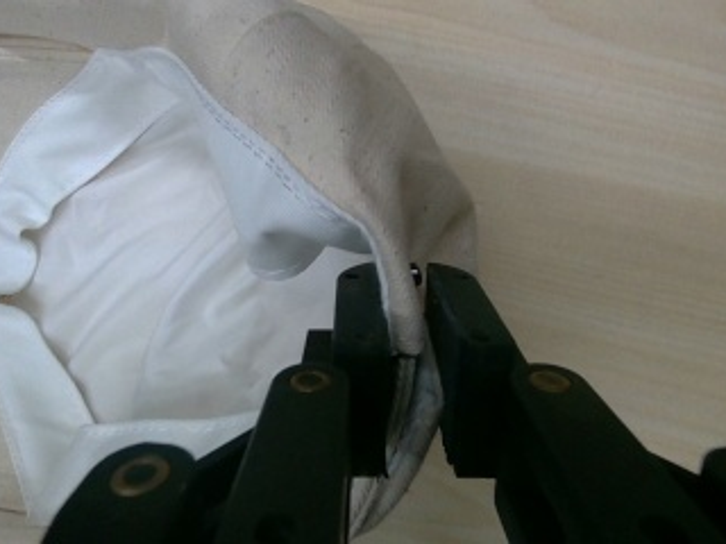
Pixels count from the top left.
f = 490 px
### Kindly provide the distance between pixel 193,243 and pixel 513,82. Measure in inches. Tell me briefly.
Around 5.5 in.

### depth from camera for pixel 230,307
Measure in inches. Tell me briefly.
The depth is 7.8 in.

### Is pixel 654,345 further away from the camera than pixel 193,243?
No

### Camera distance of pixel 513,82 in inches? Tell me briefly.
Somewhere near 7.0 in.

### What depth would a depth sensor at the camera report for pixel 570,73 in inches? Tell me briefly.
About 6.9 in.

